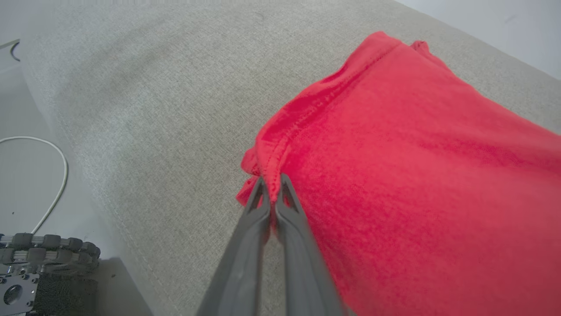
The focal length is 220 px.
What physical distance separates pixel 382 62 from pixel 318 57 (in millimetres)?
70

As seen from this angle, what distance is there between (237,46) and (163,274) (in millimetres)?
208

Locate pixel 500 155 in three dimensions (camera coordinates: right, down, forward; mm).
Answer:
(132, -11, 125)

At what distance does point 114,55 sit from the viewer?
0.219 m

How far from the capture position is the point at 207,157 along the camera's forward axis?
0.159 m

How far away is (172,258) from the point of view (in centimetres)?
13.8

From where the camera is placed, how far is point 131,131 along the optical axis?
0.580ft

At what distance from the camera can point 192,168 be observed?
15.6 centimetres

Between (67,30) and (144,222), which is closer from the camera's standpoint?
(144,222)

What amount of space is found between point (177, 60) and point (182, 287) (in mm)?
199

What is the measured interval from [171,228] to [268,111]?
4.42 inches

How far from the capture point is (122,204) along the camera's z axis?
15.6 centimetres

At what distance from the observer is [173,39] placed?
22.1cm

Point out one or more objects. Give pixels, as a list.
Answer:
- white cable (65,171)

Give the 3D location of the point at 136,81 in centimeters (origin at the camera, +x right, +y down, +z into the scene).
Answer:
(-13.7, -8.8, 19.9)

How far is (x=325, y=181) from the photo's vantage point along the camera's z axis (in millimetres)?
126

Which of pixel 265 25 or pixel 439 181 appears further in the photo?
pixel 265 25

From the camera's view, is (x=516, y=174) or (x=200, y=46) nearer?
(x=516, y=174)
